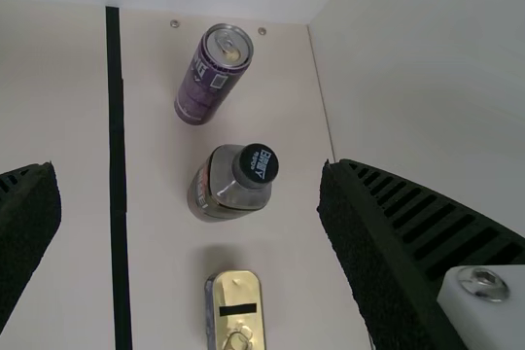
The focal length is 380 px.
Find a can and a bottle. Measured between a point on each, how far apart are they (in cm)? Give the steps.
Can: pixel (224, 52), depth ≈ 39.0 cm
Bottle: pixel (230, 186), depth ≈ 36.0 cm
Offset across the image ≈ 13.3 cm
Depth offset = 39.0 − 36.0 = 3.0 cm
Total distance = √(offset across the image² + depth offset²) = √(13.3² + 3.0²) = 13.6 cm
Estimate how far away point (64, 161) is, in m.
0.455
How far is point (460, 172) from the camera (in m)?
0.381
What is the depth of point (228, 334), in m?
0.402
